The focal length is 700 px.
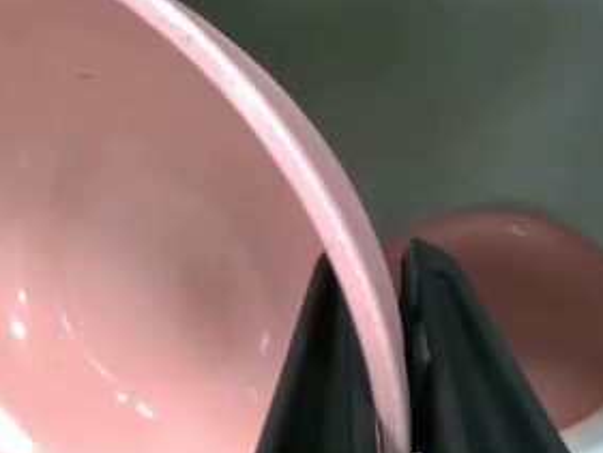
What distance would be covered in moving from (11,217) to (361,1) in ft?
1.89

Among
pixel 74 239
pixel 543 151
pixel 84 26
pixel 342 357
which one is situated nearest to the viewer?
pixel 342 357

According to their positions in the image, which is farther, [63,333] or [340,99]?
[340,99]

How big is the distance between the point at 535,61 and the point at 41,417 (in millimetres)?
494

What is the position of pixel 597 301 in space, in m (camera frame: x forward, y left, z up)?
(0.359, -0.157, -0.040)

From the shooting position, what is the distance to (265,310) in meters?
0.15

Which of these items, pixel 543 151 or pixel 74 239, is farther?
pixel 543 151

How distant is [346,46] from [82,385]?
1.692 ft

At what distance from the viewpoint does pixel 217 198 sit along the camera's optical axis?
0.15 m

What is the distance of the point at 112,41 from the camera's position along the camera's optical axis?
0.13m

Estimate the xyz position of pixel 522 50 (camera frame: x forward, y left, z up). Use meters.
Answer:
(0.571, -0.180, 0.143)

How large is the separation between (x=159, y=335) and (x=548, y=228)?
1.008ft

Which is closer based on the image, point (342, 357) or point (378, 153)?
point (342, 357)

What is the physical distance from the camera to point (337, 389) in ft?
0.29

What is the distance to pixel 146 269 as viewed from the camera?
0.17m

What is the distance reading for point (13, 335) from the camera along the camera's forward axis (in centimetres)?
17.2

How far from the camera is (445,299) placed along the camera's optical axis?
4.03 inches

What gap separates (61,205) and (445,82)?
0.45m

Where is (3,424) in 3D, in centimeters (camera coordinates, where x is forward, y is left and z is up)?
(16.8, 7.2, -4.8)

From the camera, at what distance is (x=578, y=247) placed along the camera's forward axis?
39.4 cm

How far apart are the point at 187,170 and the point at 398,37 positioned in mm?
511

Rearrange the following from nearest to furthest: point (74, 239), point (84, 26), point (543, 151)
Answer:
point (84, 26)
point (74, 239)
point (543, 151)

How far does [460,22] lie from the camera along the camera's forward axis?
2.031 feet
